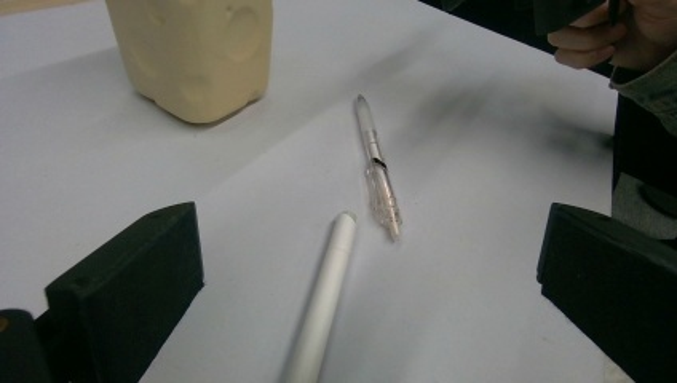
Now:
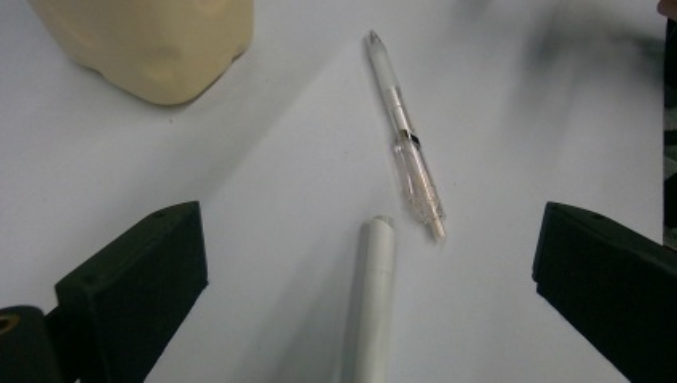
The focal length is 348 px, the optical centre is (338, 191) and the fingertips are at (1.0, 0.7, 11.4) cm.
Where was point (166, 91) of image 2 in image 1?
[196, 110]
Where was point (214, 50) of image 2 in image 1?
[235, 87]
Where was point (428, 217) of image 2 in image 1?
[387, 219]
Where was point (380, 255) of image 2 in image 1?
[341, 237]
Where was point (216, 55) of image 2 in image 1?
[236, 91]
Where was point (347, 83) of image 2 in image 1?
[335, 126]
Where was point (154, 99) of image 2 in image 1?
[186, 117]
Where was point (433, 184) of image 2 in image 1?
[394, 196]
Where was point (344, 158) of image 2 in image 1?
[324, 174]
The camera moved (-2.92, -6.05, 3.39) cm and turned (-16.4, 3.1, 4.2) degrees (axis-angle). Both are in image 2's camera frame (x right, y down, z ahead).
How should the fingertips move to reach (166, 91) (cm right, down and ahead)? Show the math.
Same point in image 1: (196, 110)
Lens distortion: small
With the camera's turn undone = (196, 110) rotated by (16.4, -3.1, -4.2) degrees = (145, 4)
Parallax in y = 4 − 91 = -87 px
Pixels from centre = 4 − 191 = -187 px
Depth = (focal length × move down − pixels from centre × move ahead) ÷ parallax = (348 × (-6.05) − (-187) × 3.39) ÷ (-87) = (-2105.4 − (-633.93)) ÷ (-87) = -1471.47 ÷ (-87) = 16.9 cm
Right of the camera = (x − centre x) × depth ÷ focal length = (166 − 338) × 16.9 ÷ 348 = -8.4 cm
Down from the camera = (y − centre y) × depth ÷ focal length = (91 − 191) × 16.9 ÷ 348 = -4.9 cm
Offset = (right, down, depth) − fingertips = (-8.4, -4.9, 16.9) − (1.0, 0.7, 11.4) = (-9.4, -5.6, 5.5) cm
Is that point where the fingertips would close? no
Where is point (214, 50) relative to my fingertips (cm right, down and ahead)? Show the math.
Same point in image 1: (235, 87)
Lens distortion: small
With the camera's turn undone = (235, 87) rotated by (16.4, -3.1, -4.2) degrees = (185, -28)
Parallax in y = -28 − 50 = -78 px
Pixels from centre = -28 − 191 = -219 px
Depth = (focal length × move down − pixels from centre × move ahead) ÷ parallax = (348 × (-6.05) − (-219) × 3.39) ÷ (-78) = (-2105.4 − (-742.41)) ÷ (-78) = -1362.99 ÷ (-78) = 17.5 cm
Right of the camera = (x − centre x) × depth ÷ focal length = (214 − 338) × 17.5 ÷ 348 = -6.2 cm
Down from the camera = (y − centre y) × depth ÷ focal length = (50 − 191) × 17.5 ÷ 348 = -7.1 cm
Offset = (right, down, depth) − fingertips = (-6.2, -7.1, 17.5) − (1.0, 0.7, 11.4) = (-7.2, -7.8, 6.1) cm
Is that point where the fingertips would close? no
